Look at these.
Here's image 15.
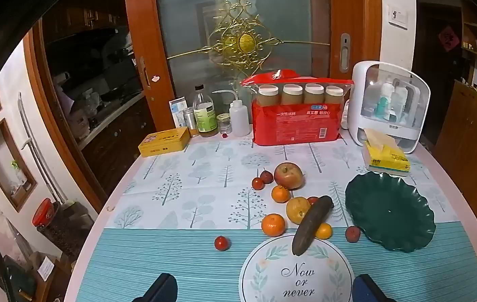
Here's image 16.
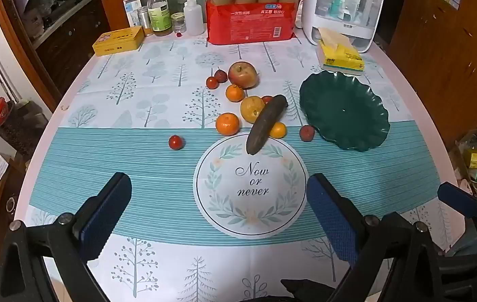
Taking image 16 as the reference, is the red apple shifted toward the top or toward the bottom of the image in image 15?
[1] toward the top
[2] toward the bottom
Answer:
[2] toward the bottom
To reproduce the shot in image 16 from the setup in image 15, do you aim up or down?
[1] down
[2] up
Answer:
[1] down
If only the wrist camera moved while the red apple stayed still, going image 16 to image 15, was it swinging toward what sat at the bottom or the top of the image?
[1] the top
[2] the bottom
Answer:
[1] the top
